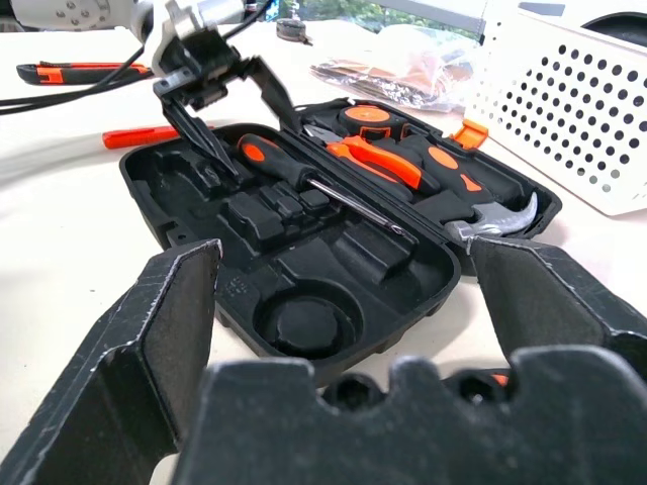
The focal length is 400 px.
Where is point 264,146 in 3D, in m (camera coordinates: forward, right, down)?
(0.344, -0.047, -0.082)

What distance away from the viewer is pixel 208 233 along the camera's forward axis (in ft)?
0.898

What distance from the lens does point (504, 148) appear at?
0.446m

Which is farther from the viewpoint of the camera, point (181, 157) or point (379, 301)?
point (181, 157)

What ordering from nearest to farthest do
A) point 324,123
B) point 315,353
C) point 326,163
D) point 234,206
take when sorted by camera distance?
point 315,353, point 234,206, point 326,163, point 324,123

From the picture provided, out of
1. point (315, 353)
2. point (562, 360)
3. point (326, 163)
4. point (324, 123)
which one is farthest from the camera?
point (324, 123)

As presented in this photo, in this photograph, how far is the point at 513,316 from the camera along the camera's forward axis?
0.270ft

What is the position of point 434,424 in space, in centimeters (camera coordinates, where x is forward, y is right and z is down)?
(4.2, 1.2, 2.0)

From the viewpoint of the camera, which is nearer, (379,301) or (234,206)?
(379,301)

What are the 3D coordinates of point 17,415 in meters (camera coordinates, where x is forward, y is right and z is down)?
(0.180, -0.137, 0.080)

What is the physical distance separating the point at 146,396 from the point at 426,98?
1.698 feet

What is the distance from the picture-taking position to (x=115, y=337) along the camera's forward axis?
5.8cm

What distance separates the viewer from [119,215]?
29.6cm

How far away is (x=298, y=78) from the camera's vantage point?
59.0cm

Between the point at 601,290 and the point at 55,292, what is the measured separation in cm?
26.6

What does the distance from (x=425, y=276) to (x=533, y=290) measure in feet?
0.625

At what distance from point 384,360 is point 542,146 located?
0.999 ft

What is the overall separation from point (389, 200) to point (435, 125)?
24.7cm

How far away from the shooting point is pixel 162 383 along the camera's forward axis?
6.2 centimetres

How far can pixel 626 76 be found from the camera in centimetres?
32.6

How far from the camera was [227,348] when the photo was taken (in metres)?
0.220

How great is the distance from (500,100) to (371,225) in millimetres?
264
